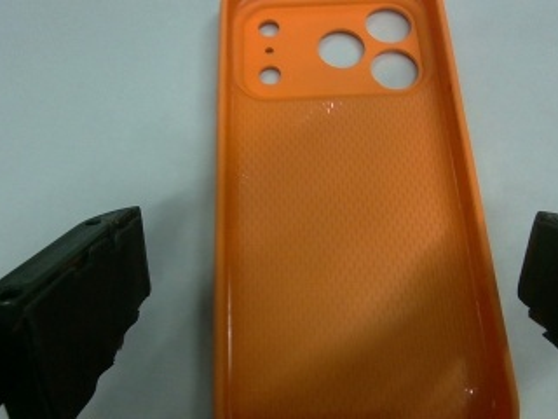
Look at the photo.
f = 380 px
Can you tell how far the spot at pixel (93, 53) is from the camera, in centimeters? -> 14.2 centimeters
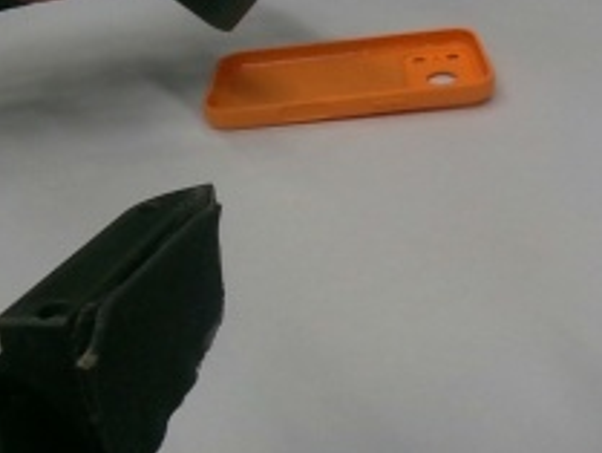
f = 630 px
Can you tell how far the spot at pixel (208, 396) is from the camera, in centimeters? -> 20.6 centimeters
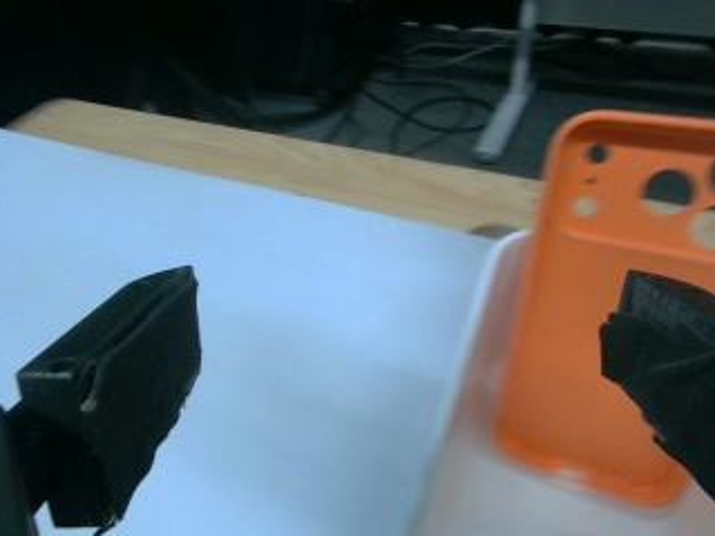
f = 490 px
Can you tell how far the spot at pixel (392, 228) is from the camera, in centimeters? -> 34.3 centimeters
